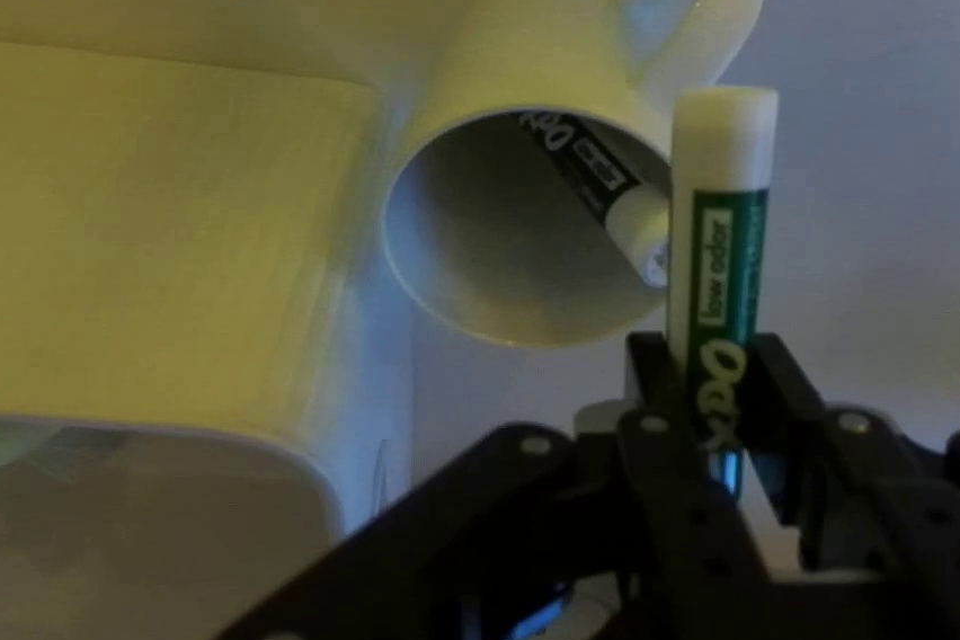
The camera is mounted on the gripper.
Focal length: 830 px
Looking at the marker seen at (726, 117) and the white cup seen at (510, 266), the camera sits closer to the marker.
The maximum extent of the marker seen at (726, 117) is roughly 0.06 meters.
